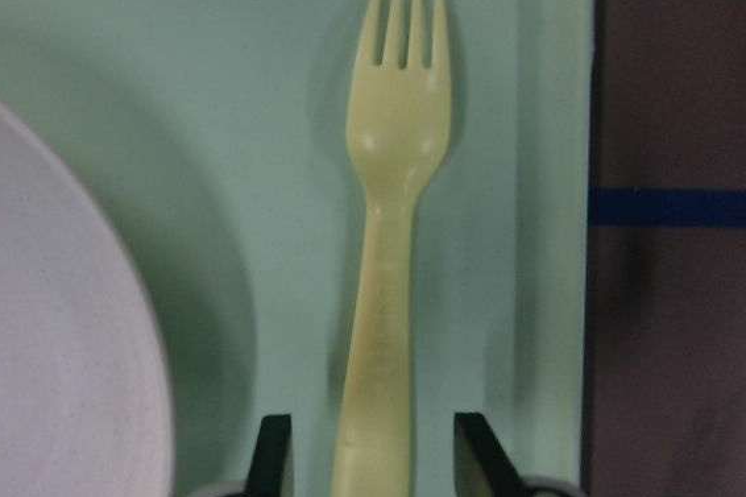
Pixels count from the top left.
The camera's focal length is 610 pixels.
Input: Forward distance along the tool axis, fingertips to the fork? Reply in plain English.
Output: About 0.009 m along the axis.
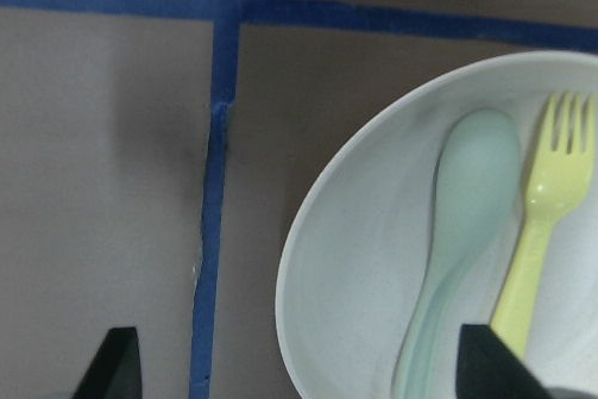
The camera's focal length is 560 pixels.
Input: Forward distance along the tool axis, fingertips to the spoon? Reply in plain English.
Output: About 0.079 m along the axis.
